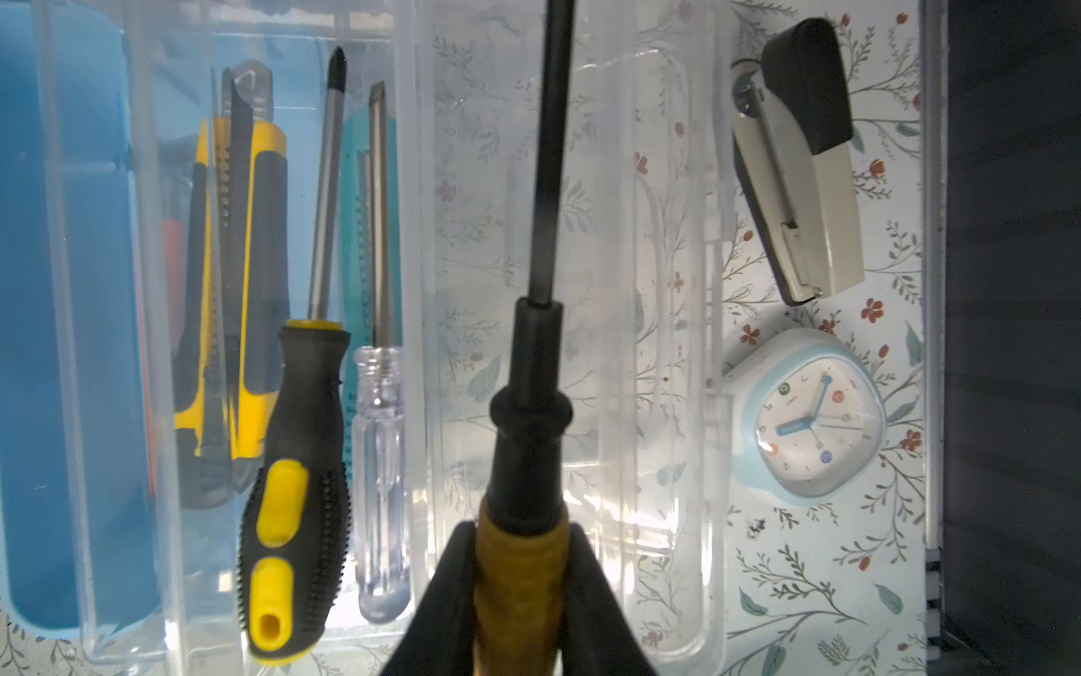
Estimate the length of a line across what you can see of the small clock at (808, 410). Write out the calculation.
Actual size ~ 10.0 cm
Edges: (732, 470), (863, 369)
Apparent size = sqrt((863 - 732)**2 + (470 - 369)**2) = 165 px
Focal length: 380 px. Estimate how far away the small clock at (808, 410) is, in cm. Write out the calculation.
Distance from the camera = focal length * actual size / apparent size = 380 * 10.0 / 165 = 23.0 cm
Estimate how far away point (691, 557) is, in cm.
27.2
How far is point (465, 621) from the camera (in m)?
0.071
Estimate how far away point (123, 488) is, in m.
0.224
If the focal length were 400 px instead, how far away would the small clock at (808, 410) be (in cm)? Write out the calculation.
Distance from the camera = focal length * actual size / apparent size = 400 * 10.0 / 165 = 24.2 cm
